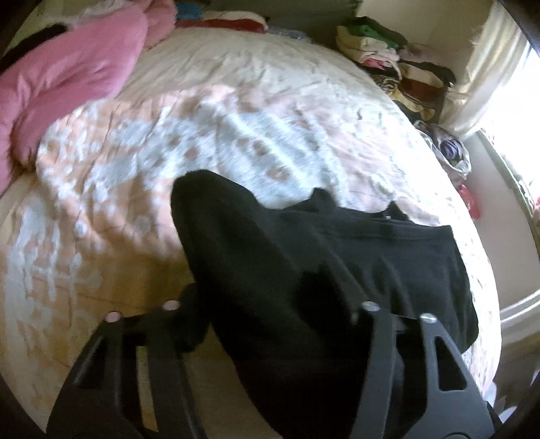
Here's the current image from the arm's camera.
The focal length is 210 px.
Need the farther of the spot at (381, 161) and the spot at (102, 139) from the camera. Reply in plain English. It's the spot at (381, 161).
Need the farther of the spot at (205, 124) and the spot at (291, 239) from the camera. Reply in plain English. It's the spot at (205, 124).
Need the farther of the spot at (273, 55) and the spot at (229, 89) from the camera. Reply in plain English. It's the spot at (273, 55).
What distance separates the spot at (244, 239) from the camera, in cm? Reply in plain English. It's about 11.0cm away.
